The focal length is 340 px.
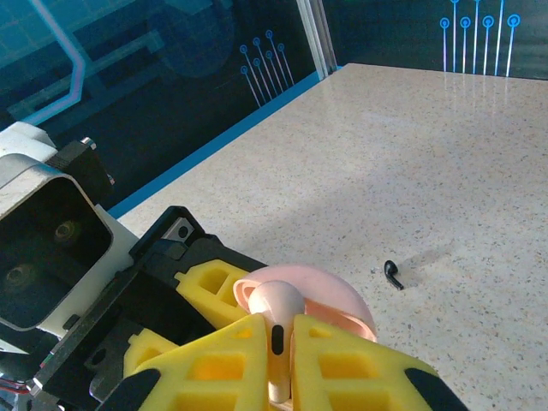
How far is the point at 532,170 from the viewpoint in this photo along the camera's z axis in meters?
0.389

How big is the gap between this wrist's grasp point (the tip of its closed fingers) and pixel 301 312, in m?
0.009

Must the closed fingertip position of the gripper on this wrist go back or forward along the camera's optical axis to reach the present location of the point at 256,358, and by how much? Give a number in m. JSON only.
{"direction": "back", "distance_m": 0.026}

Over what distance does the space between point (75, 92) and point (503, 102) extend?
2.355 ft

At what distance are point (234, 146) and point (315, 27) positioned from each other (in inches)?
14.33

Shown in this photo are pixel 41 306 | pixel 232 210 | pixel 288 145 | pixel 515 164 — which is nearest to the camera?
pixel 41 306

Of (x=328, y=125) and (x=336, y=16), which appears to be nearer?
(x=328, y=125)

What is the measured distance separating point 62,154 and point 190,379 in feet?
0.312

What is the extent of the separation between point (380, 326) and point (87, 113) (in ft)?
2.047

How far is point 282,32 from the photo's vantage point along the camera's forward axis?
30.95 inches

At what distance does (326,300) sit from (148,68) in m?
0.691

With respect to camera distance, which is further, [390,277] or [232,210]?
[232,210]

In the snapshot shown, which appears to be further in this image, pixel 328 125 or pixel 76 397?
pixel 328 125

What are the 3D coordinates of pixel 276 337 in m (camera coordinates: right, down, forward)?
(0.000, 0.032, 0.084)

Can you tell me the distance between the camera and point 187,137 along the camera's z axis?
756 mm

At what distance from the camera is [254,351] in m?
0.070

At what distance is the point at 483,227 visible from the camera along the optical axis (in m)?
0.358

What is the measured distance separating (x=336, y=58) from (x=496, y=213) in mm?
621

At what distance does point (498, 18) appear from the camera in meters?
0.508

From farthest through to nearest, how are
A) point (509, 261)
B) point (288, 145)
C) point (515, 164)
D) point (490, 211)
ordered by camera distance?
point (288, 145), point (515, 164), point (490, 211), point (509, 261)

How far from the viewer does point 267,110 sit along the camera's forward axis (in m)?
0.806

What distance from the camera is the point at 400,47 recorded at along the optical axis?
0.676 metres

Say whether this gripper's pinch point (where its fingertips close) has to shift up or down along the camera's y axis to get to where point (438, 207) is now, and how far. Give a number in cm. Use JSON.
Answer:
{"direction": "up", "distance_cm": 3.6}

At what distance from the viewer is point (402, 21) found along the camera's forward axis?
0.640m

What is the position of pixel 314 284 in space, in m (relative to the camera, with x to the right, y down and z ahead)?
(0.012, 0.023, 0.101)

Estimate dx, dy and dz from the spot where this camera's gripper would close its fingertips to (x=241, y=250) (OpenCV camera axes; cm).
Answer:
(-4.8, 2.3, 37.2)

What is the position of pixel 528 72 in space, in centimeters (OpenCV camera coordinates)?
(39.5, -21.3, 51.7)
